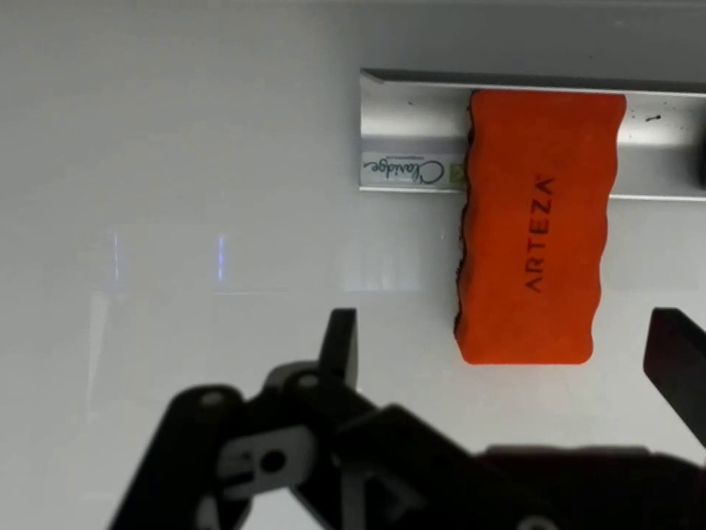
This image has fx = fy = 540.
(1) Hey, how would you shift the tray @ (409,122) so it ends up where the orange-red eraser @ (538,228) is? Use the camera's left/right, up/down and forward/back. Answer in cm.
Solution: right by 4.9 cm, down by 4.9 cm, back by 3.2 cm
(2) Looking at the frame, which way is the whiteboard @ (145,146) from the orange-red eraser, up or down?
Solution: up
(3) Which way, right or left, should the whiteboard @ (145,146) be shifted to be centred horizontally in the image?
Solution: right
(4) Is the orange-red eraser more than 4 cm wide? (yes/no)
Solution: yes
